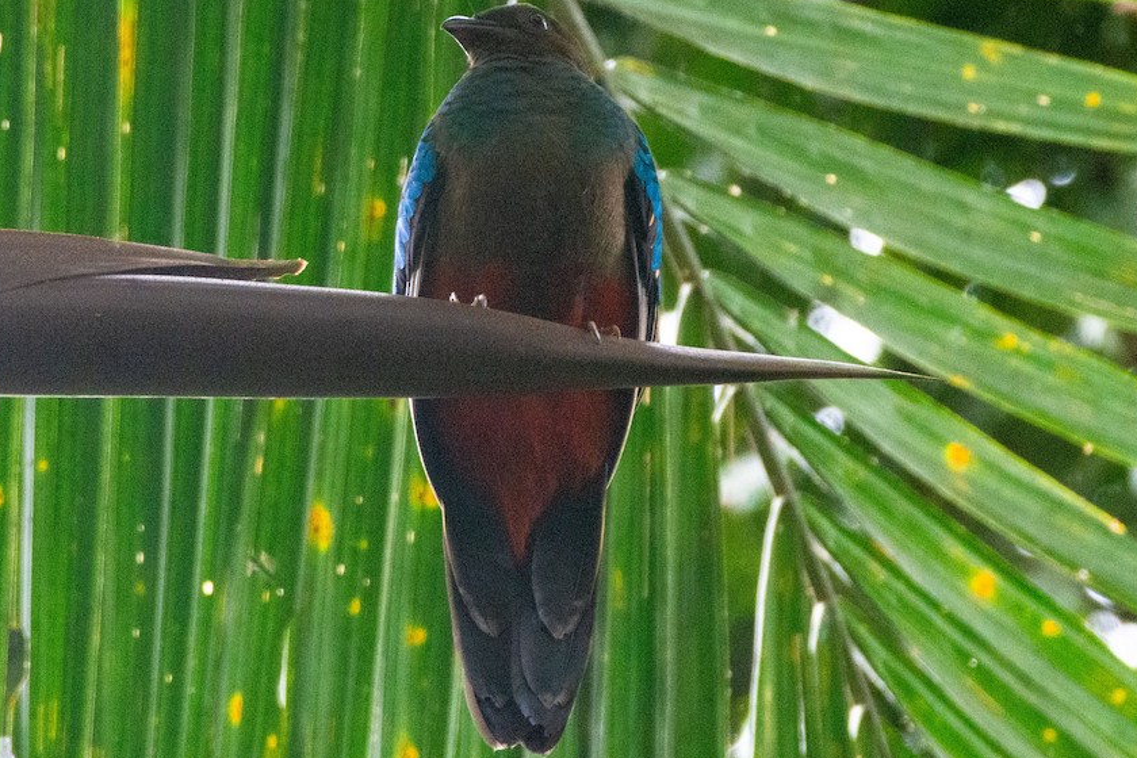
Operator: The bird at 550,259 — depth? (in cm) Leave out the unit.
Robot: 114.3
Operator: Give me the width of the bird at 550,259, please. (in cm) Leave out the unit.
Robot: 11.8
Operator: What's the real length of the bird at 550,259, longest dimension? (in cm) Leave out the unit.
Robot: 33.0
